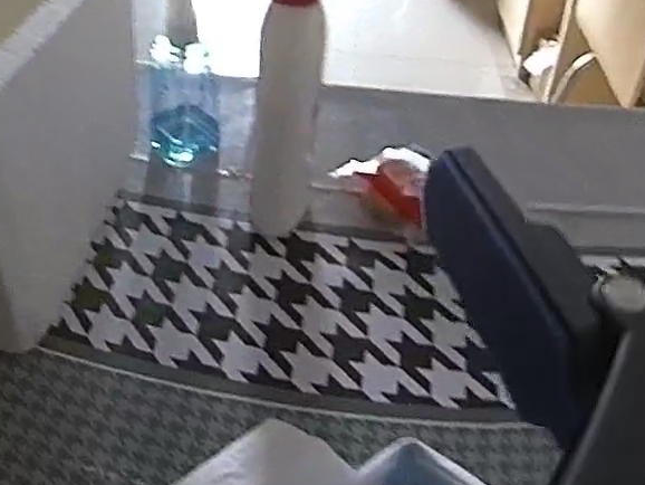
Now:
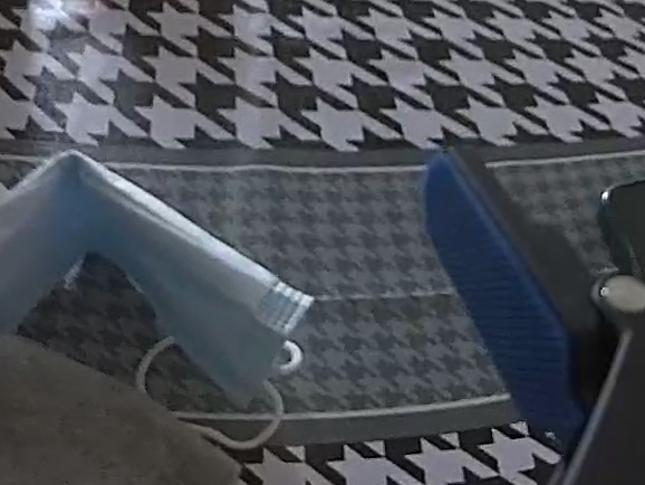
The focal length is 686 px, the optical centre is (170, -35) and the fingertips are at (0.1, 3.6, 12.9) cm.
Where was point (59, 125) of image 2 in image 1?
[356, 383]
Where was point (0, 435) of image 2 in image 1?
out of view
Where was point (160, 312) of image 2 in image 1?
out of view
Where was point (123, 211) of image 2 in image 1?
[447, 483]
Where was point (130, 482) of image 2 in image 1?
out of view
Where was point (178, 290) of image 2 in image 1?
out of view
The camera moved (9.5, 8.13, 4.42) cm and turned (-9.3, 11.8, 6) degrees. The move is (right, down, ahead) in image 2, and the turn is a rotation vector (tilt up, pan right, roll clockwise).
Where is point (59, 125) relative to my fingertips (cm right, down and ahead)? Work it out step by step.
Match in image 1: (356, 383)
Lens distortion: too large to triangulate
Depth ~ 28.6 cm
Right of the camera ~ -4.8 cm
Down from the camera ~ 6.9 cm
From the fingertips = (right, down, depth) - fingertips = (-4.8, 6.9, 28.6) - (0.1, 3.6, 12.9) = (-4.9, 3.3, 15.7) cm
Between the fingers? no
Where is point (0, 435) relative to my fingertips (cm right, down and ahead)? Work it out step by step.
Match in image 1: out of view, so can't triangulate
Depth ~ 15.0 cm
Right of the camera ~ -4.6 cm
Down from the camera ~ 12.8 cm
From the fingertips = (right, down, depth) - fingertips = (-4.6, 12.8, 15.0) - (0.1, 3.6, 12.9) = (-4.7, 9.2, 2.1) cm
Between the fingers? no
